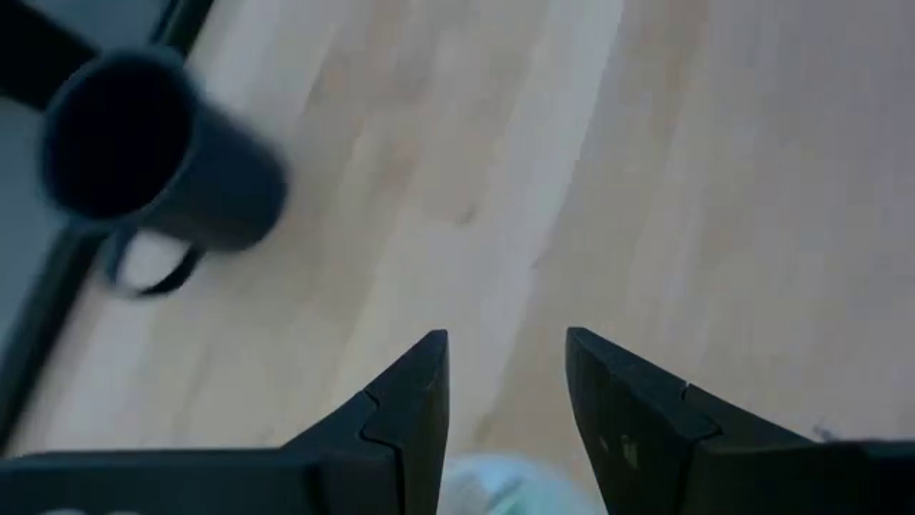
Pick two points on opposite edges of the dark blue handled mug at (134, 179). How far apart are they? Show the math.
Physical span: about 9.0 cm
Edges: (77, 222), (223, 114)
Span in the image = sqrt((223 - 77)^2 + (222 - 114)^2) = 182 px
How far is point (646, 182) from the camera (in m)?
0.266
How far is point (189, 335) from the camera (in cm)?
30.3
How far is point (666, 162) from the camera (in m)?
0.266
